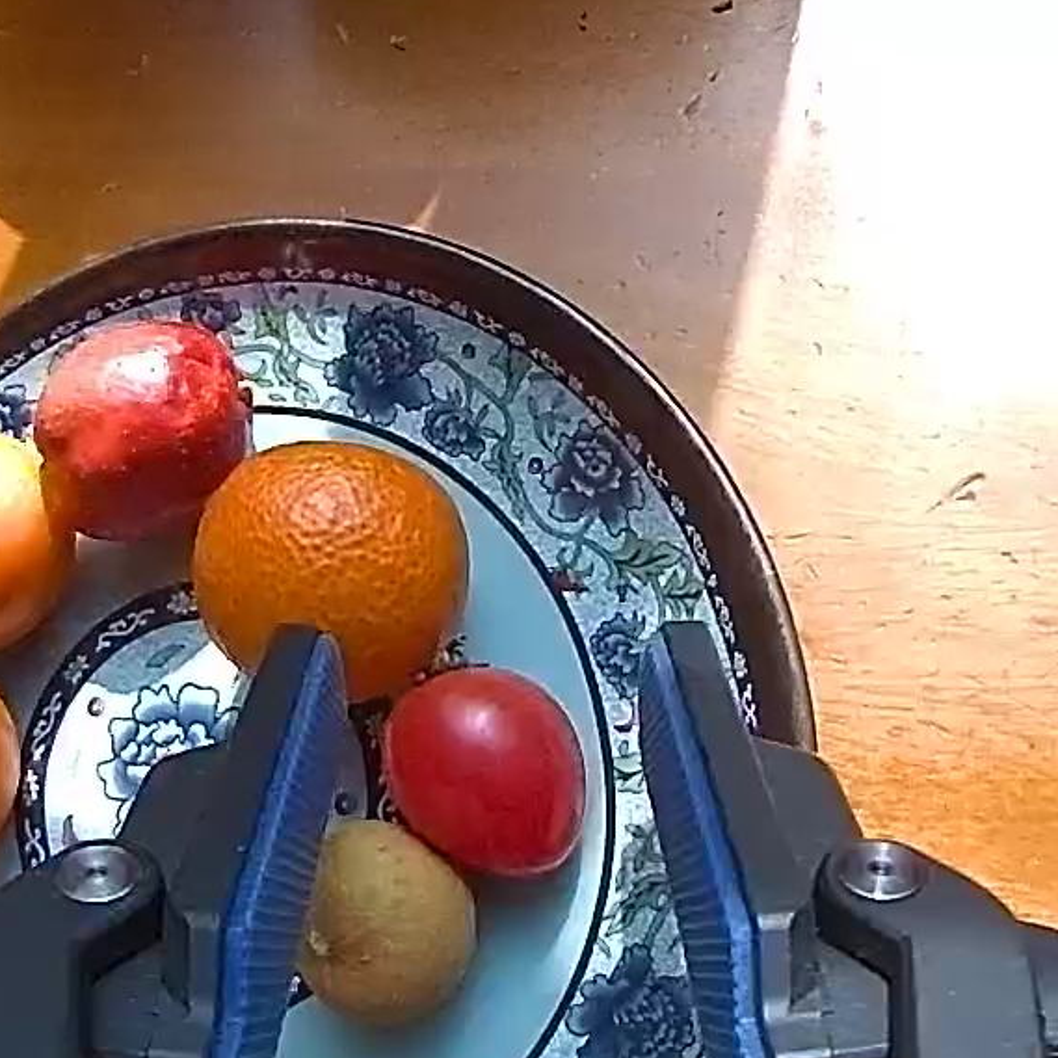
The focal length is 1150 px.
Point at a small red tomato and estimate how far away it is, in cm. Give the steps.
Pixel: (478, 753)
Edges: (385, 772), (582, 772)
Size in pixels = 582 − 385 = 197 px
Real size ≈ 2.4 cm
Depth = focal length × real size / size in pixels = 1150 × 2.4 / 197 = 14.0 cm
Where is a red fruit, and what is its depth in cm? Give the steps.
Pixel: (138, 426)
Edges: (118, 323), (168, 531)
Size in pixels = √((168 − 118)² + (531 − 323)²) = 214 px
Real size ≈ 3.1 cm
Depth = focal length × real size / size in pixels = 1150 × 3.1 / 214 = 16.7 cm
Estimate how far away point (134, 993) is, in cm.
6.7
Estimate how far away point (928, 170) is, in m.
0.175
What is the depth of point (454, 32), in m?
0.218
